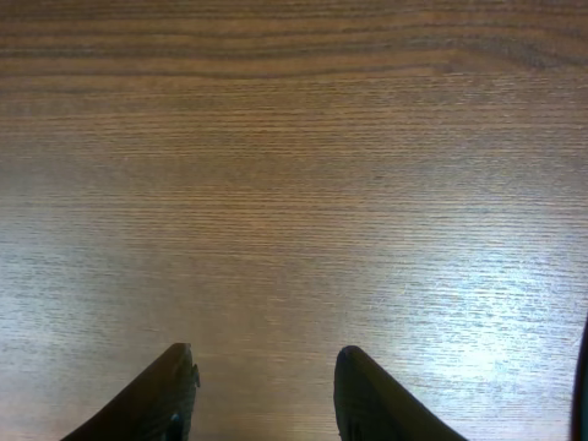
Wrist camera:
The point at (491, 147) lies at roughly 22 cm from the camera.
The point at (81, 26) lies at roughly 20 cm from the camera.
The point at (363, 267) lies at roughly 24 cm from the camera.
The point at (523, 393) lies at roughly 27 cm from the camera.
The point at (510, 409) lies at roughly 27 cm from the camera.
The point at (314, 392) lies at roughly 28 cm from the camera.
